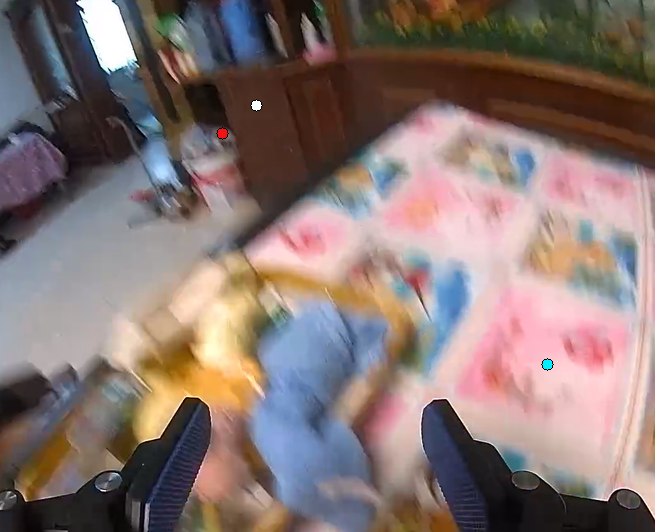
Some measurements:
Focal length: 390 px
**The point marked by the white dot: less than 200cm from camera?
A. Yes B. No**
A.

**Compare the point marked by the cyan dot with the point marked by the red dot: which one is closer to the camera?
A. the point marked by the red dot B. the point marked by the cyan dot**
B.

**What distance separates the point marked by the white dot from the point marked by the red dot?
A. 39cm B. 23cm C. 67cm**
A.

